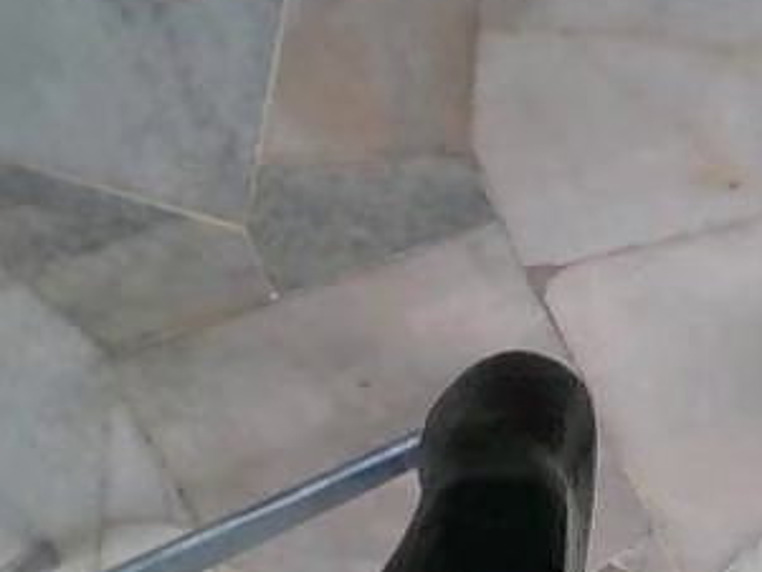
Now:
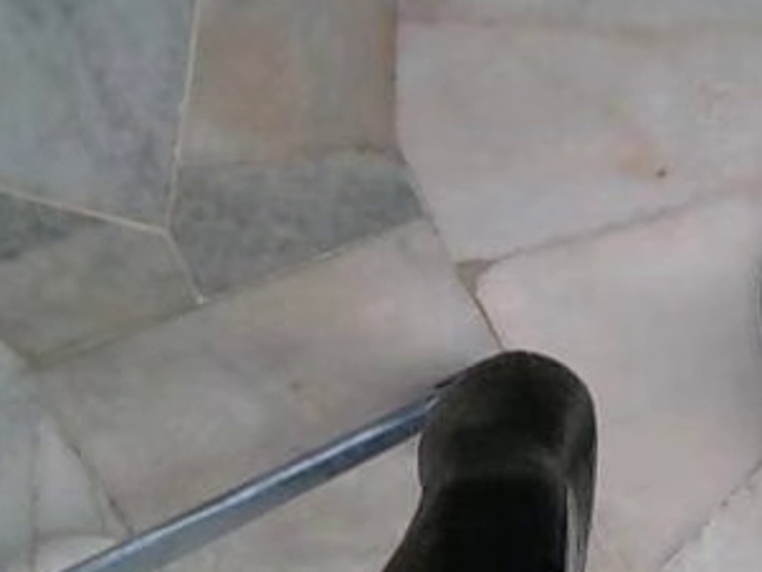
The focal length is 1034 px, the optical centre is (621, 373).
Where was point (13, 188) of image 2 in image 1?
[98, 182]
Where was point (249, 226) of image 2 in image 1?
[325, 225]
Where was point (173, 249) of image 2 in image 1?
[250, 245]
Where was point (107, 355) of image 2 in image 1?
[181, 347]
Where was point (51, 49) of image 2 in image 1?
[141, 48]
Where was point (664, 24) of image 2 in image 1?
[742, 38]
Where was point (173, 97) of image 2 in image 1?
[256, 97]
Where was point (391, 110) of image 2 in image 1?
[469, 115]
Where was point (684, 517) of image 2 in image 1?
[744, 526]
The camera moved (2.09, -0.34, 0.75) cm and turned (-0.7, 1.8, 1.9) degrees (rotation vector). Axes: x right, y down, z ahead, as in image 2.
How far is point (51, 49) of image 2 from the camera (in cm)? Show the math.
Same point in image 1: (141, 48)
Lens distortion: too large to triangulate
Depth by eye ~ 65.3 cm
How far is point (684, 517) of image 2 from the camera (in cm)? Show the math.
Same point in image 1: (744, 526)
Lens distortion: small
Corrected for the turn = (744, 526) rotated by (0.7, -1.8, -1.9) degrees = (716, 509)
Parallax in x = 716 - 684 = 32 px
Pixels from centre = 716 - 621 = 95 px
Depth = (focal length * move right - pixels from centre * move ahead) / parallax = (1034 * 2.09 - 95 * 0.75) / 32 = (2161.06 - 71.25) / 32 = 2089.81 / 32 = 65.3 cm
